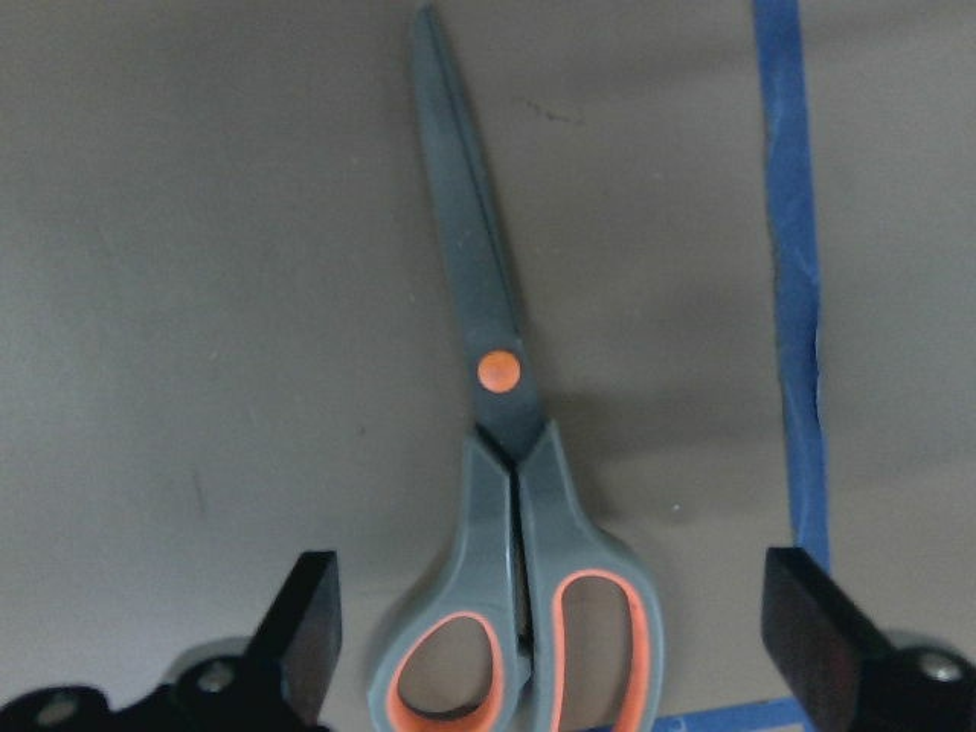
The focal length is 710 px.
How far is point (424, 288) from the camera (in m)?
0.171
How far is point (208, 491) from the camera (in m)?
0.181
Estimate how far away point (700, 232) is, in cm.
16.9
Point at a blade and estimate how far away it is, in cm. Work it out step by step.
Location: (510, 415)
Opposite edges: (441, 240), (497, 227)
Size in the image = √((497 − 441)² + (240 − 227)²) = 57 px
True size ≈ 1.4 cm
Depth = focal length × true size ÷ size in the image = 710 × 1.4 ÷ 57 = 17.4 cm
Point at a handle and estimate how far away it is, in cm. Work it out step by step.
Location: (568, 549)
Opposite edges: (529, 580), (647, 574)
Size in the image = √((647 − 529)² + (580 − 574)²) = 118 px
True size ≈ 3.1 cm
Depth = focal length × true size ÷ size in the image = 710 × 3.1 ÷ 118 = 18.7 cm
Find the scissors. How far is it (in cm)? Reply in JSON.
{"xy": [520, 494], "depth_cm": 17.6}
